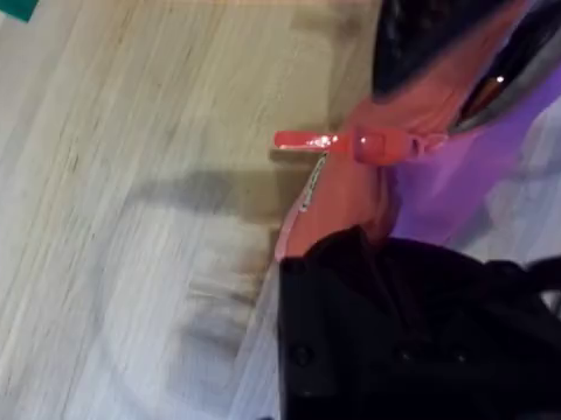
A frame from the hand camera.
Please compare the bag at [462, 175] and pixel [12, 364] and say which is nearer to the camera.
the bag at [462, 175]
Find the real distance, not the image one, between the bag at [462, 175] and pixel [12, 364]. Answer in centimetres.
29.9 cm
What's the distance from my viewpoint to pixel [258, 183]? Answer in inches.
11.1 in
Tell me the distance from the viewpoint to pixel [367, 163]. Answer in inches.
7.7 in
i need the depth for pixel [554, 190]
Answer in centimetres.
28.6 cm
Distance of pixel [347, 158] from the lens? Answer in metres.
0.196 m
